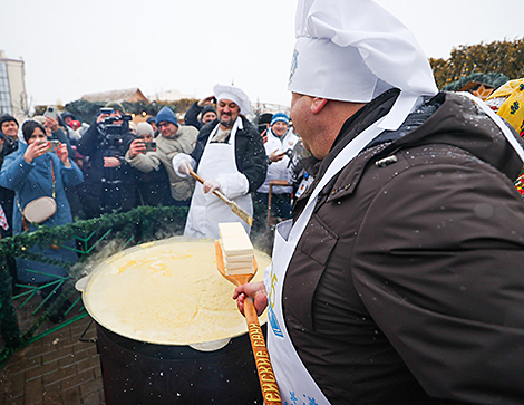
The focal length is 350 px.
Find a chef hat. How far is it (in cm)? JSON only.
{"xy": [233, 96], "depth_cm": 268.8}
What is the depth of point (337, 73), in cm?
109.6
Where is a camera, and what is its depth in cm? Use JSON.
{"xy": [115, 128], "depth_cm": 310.6}
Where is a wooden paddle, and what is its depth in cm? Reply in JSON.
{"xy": [227, 202], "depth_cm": 249.2}
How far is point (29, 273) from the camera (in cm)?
245.9
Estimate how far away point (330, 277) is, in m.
0.94
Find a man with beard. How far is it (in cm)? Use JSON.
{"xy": [223, 164], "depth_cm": 272.5}
